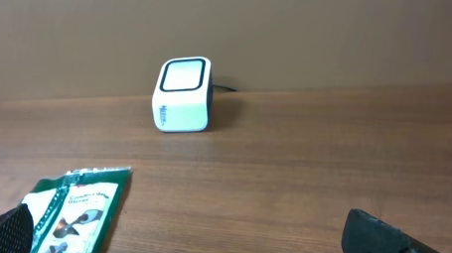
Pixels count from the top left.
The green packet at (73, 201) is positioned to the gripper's left.
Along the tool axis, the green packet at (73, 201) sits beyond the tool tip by 22.2 cm.
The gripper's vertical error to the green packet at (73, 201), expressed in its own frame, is 18.7 cm down.
